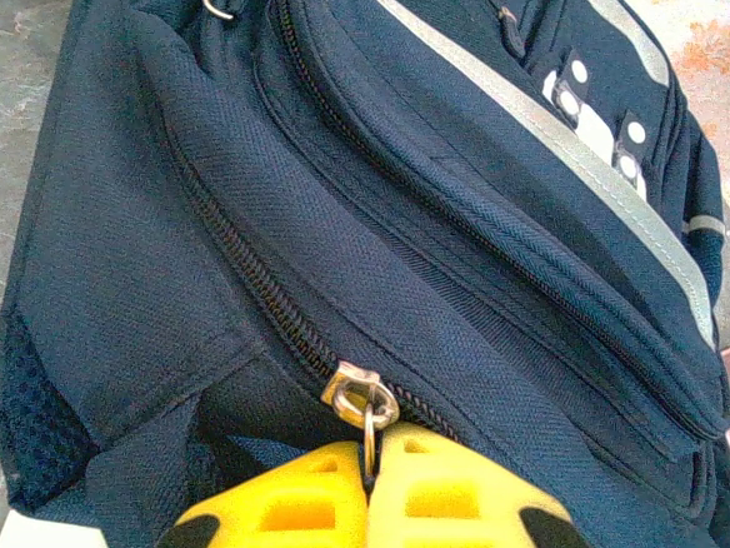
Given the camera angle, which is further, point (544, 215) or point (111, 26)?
point (544, 215)

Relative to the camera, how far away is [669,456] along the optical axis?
15.8 cm

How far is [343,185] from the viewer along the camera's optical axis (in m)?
0.121

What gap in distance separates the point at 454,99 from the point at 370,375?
95 mm

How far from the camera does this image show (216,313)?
3.54 inches

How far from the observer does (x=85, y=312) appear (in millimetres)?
100

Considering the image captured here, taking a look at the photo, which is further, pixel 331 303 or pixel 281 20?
pixel 281 20

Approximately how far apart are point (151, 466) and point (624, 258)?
15.4cm

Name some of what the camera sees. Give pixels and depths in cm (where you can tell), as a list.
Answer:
- pull ring [368, 418]
- small metal slider [348, 387]: 8.3 cm

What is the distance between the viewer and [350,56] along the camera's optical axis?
12.4cm

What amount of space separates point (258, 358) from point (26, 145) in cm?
16.4

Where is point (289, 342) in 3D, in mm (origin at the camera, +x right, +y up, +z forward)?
(-13, -12, 87)

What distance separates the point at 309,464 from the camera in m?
0.078

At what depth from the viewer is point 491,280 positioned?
5.20 inches

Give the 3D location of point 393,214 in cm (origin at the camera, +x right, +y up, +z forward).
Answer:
(0.7, 1.5, 12.3)

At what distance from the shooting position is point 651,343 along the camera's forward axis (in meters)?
0.143

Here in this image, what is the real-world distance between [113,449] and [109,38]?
95 mm

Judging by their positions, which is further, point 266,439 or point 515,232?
point 515,232
